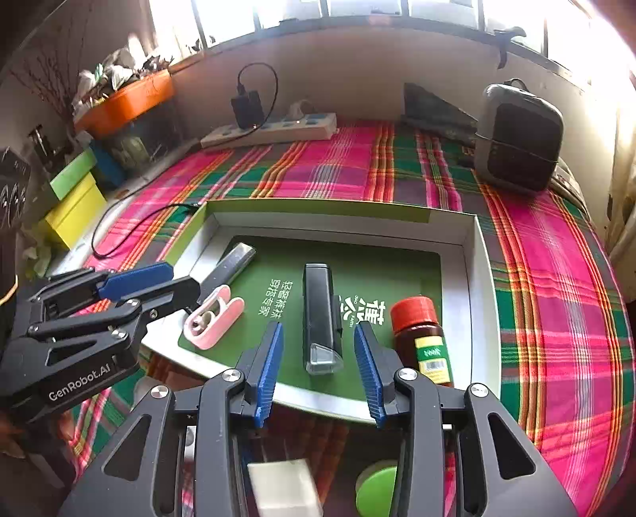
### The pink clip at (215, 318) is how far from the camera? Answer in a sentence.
The camera is separated from the pink clip at (215, 318) by 15.2 centimetres.

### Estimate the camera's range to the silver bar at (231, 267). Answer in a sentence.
From the viewpoint of this photo, the silver bar at (231, 267) is 19.1 centimetres away.

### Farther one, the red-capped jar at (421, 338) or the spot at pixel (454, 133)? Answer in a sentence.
Out of the red-capped jar at (421, 338) and the spot at pixel (454, 133), the one further from the camera is the spot at pixel (454, 133).

